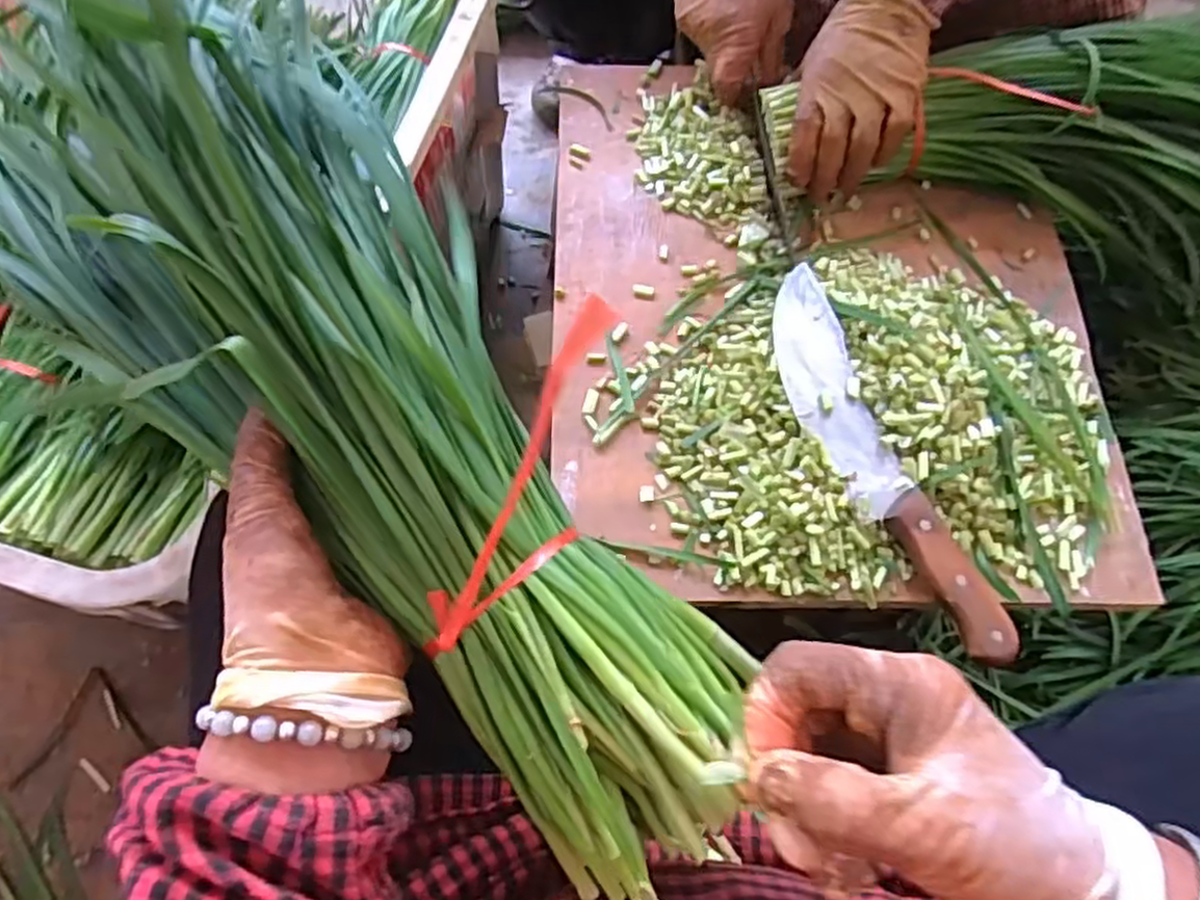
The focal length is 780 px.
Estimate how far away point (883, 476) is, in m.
0.536
